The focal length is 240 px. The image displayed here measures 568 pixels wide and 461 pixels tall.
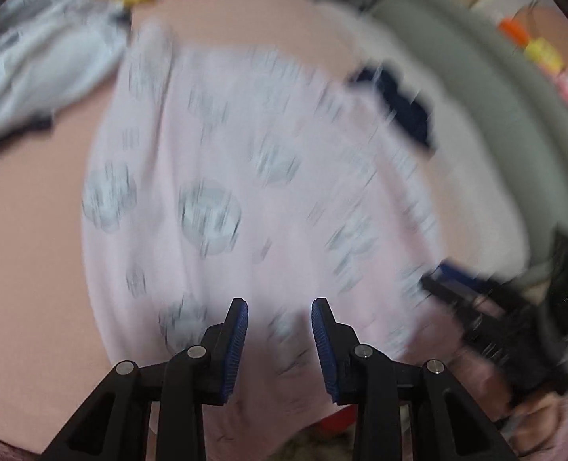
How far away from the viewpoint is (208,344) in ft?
0.26

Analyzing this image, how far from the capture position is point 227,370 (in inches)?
2.67

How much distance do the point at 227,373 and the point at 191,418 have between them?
25mm

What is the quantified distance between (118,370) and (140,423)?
2.1cm

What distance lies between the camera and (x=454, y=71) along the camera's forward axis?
0.63m

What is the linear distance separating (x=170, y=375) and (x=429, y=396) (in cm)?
7.6

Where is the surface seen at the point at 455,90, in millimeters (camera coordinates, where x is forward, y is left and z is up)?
(650, -665, 551)

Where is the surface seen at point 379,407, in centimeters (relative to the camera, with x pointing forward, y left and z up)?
(4.7, -2.5, -4.6)

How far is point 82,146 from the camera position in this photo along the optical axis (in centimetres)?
14.4

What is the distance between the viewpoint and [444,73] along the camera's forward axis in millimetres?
671

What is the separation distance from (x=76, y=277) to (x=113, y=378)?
11.0 centimetres

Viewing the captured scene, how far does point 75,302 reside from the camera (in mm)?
112

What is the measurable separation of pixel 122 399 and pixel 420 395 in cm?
8.9

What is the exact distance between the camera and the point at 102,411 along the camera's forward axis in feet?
0.13

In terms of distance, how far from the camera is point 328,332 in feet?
0.28

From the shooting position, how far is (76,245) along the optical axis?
12.5 centimetres

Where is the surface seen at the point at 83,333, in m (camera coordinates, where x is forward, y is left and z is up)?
(0.106, 0.129, -0.065)
